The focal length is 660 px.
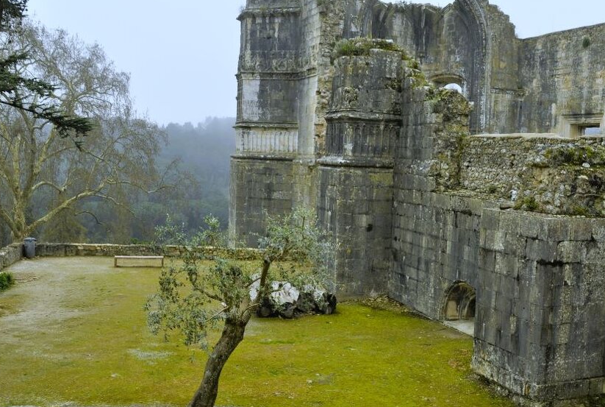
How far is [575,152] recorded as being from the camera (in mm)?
7708

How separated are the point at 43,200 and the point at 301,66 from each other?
20.5m

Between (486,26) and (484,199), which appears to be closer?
(484,199)

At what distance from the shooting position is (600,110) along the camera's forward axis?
15767mm

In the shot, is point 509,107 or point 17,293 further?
point 509,107

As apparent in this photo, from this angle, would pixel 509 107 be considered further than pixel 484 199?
Yes

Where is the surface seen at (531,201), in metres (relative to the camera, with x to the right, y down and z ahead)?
(2.77, -0.03, 7.81)

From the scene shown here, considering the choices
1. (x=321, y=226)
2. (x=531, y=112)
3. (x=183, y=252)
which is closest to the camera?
(x=183, y=252)

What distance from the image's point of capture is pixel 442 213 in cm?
1171

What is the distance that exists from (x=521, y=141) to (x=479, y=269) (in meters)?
2.57

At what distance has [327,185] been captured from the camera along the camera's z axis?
13.7 metres

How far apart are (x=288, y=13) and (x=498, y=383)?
542 inches

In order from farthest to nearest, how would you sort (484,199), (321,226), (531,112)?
(531,112), (321,226), (484,199)

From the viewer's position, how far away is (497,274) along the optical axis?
8.07 meters

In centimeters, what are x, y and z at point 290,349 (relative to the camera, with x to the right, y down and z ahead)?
(-18, 227, 1035)

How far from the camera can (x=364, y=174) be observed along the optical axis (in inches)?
525

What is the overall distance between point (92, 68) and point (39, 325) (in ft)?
44.0

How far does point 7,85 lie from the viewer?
1115 centimetres

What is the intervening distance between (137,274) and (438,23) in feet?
36.4

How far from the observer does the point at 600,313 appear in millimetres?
7495

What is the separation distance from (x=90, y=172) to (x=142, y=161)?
1.90 metres

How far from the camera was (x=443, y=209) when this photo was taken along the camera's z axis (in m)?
11.7

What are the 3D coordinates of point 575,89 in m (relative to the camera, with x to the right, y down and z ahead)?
(7.00, -2.92, 16.47)
